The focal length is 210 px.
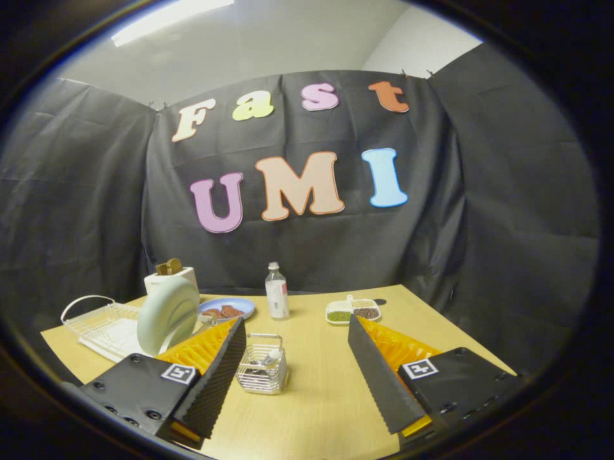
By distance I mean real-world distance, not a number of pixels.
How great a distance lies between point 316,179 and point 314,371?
2.747 ft

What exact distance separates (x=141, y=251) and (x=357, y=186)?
4.118ft

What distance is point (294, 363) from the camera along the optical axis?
33.3 centimetres

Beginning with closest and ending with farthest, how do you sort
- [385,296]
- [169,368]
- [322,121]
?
1. [169,368]
2. [385,296]
3. [322,121]

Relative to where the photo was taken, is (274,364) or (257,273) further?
(257,273)

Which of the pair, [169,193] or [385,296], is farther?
[169,193]

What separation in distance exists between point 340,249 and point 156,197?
108.2cm

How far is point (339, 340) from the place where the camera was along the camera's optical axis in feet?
1.378

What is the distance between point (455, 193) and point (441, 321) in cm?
66.1

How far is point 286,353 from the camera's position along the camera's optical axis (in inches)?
14.59

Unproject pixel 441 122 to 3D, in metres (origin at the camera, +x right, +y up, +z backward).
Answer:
(0.701, 0.648, -0.775)

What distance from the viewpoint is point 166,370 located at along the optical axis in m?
0.055

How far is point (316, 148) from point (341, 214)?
15.15 inches

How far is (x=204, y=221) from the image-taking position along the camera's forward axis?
0.993m

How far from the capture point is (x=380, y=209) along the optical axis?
2.854ft

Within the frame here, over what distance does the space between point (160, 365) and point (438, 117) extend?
1.290 meters

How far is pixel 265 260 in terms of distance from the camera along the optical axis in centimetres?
96.1

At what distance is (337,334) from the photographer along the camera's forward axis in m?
0.448

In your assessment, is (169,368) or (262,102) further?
(262,102)

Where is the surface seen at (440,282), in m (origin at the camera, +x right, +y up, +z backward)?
(0.594, -0.256, -0.767)

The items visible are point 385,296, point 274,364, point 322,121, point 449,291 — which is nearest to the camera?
point 274,364

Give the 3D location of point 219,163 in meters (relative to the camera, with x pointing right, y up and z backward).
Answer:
(-0.459, 0.405, -0.989)

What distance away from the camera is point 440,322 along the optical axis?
0.413 m
